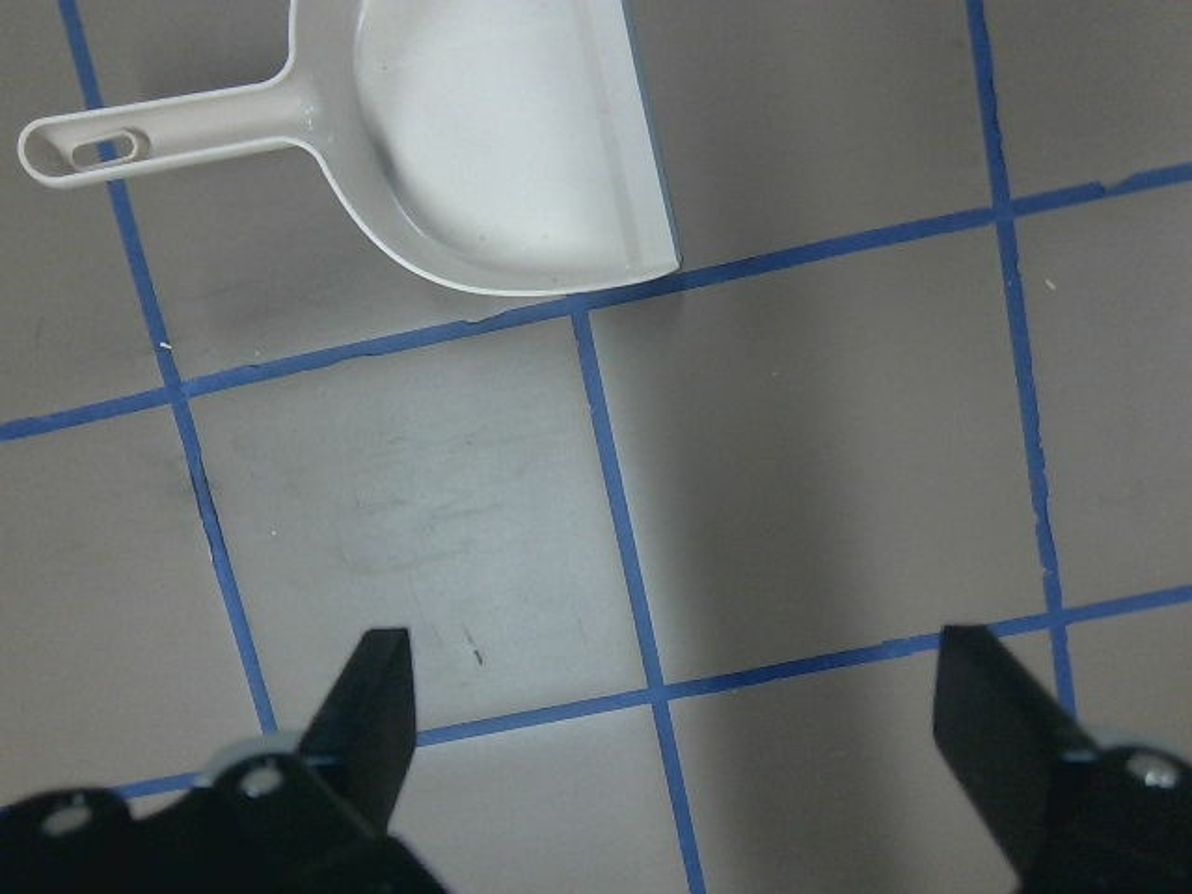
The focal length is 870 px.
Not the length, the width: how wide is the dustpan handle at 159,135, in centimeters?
3 cm or so.
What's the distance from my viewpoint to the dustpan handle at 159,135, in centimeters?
The depth is 46 cm.
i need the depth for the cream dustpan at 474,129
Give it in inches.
The depth is 19 in.
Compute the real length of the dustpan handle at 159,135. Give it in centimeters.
I'd put the dustpan handle at 159,135 at 15 cm.
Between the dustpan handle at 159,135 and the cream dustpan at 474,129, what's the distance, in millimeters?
Estimated: 164 mm.
